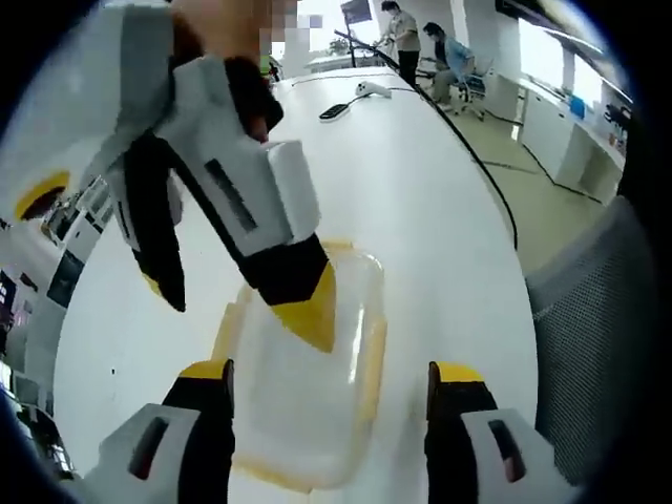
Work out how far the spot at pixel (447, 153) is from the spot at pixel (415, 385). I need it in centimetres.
roughly 38.5 cm
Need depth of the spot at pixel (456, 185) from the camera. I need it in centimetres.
roughly 29.3 cm
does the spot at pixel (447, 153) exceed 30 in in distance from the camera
no
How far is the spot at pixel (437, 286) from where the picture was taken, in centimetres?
roughly 21.4 cm
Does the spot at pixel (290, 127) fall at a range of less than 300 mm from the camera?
no
